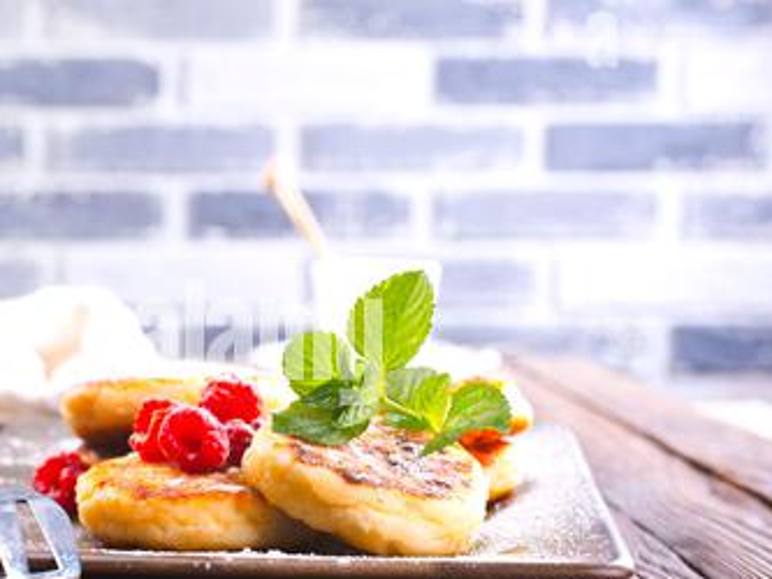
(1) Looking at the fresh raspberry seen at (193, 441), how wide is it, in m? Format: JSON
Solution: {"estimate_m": 0.019}
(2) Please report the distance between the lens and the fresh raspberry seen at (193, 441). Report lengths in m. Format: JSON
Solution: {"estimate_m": 0.600}
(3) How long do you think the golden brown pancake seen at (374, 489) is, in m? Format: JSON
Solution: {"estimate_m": 0.073}
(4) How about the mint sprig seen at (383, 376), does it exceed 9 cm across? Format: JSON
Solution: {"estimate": false}
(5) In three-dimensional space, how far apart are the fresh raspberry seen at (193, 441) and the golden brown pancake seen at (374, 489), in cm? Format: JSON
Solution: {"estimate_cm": 7.0}
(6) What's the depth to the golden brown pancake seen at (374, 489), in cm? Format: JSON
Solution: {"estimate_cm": 55.7}
